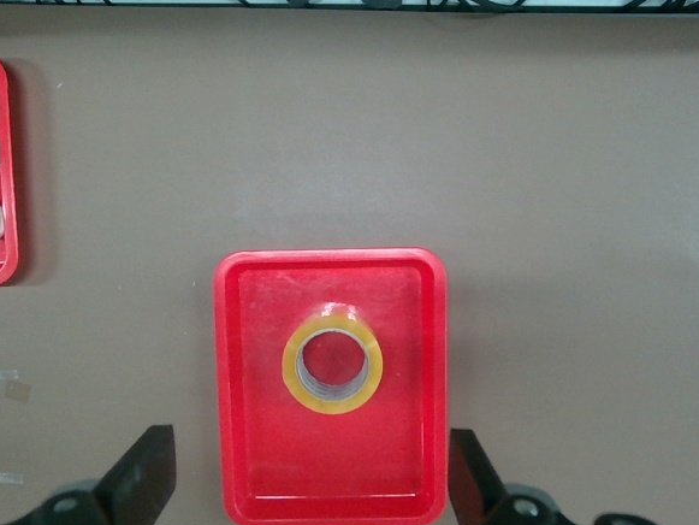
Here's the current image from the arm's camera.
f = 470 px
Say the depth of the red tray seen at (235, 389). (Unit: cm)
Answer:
Approximately 54.7 centimetres.
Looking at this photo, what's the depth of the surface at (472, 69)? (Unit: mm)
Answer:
Approximately 545 millimetres.
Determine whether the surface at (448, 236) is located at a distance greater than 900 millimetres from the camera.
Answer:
No.
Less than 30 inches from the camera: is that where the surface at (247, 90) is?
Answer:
Yes.
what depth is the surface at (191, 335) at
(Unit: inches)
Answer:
Approximately 22.1 inches.
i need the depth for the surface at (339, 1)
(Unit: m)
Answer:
Approximately 0.538 metres.
